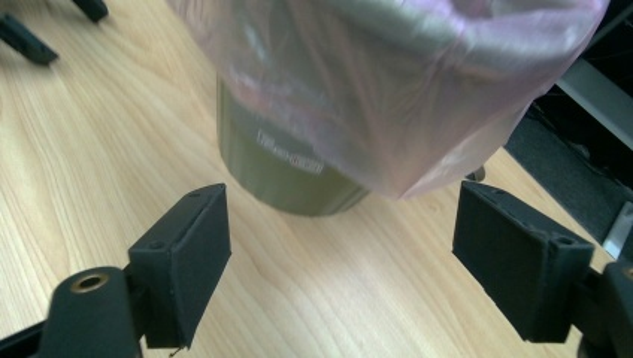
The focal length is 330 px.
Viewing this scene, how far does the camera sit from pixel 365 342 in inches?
9.65

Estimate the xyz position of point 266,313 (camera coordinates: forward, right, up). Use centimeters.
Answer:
(23.3, -3.5, -9.7)

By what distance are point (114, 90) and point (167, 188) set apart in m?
0.113

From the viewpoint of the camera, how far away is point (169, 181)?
0.850 ft

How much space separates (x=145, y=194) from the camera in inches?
9.76

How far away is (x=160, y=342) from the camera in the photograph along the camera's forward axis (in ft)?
0.220

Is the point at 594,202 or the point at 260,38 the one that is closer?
the point at 260,38

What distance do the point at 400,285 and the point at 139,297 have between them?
9.94 inches

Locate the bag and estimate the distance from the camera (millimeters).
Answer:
(387, 82), 133 millimeters

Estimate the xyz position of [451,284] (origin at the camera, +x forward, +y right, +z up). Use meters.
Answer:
(0.297, 0.125, -0.097)

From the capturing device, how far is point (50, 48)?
0.266m

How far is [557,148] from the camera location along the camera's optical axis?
5.687 feet

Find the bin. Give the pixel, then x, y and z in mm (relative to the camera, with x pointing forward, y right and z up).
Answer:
(284,169), at (223, -22, 7)

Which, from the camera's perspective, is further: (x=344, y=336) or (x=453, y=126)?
(x=344, y=336)

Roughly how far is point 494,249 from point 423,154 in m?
0.085

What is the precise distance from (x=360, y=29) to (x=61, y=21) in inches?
13.38

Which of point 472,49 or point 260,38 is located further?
point 260,38

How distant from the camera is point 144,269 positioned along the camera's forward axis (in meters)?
0.063

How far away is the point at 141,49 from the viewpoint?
1.061 ft
